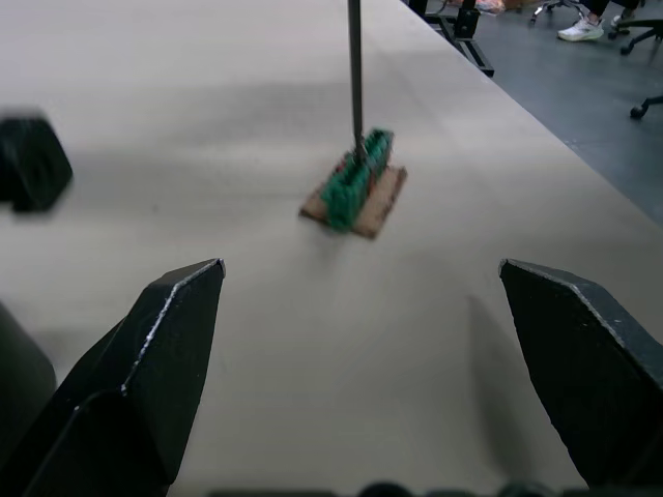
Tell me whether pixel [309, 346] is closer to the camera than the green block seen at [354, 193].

yep

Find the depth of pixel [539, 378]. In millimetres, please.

82 mm

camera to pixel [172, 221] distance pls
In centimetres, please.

14.5 cm

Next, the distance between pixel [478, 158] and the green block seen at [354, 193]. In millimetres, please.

82 mm

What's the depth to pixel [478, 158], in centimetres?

18.1 cm

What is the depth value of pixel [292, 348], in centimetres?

10.7 cm

